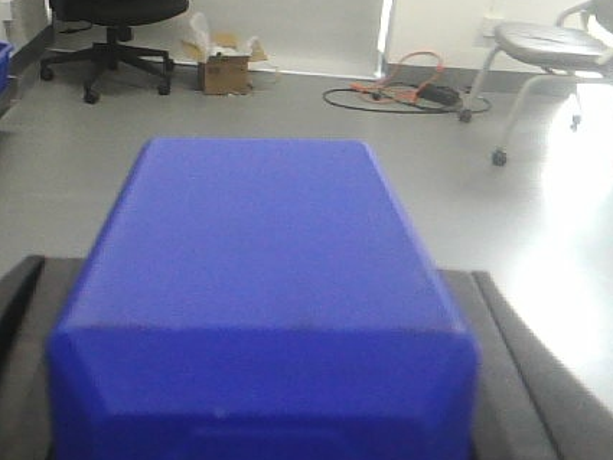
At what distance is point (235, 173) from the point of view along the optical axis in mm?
107

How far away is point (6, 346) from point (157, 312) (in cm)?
2.6

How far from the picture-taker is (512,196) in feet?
8.420

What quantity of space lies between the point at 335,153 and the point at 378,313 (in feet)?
0.140

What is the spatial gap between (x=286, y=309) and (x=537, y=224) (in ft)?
8.012

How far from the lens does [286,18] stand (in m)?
3.291

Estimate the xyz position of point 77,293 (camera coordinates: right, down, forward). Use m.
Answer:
(-0.025, 0.007, 0.077)

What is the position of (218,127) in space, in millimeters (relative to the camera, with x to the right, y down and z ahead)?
(-350, -409, 2808)

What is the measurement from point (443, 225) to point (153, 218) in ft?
7.594

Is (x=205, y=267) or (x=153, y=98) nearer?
(x=205, y=267)

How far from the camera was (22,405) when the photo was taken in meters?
0.081

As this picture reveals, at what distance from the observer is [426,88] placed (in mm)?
3340

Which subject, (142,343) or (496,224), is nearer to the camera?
(142,343)

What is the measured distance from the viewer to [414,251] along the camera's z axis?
0.292ft

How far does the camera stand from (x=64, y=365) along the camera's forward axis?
2.66 inches

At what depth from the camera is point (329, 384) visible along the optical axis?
0.070 metres

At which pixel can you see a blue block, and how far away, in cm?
[260,263], 8.5 cm

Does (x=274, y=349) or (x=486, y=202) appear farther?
(x=486, y=202)
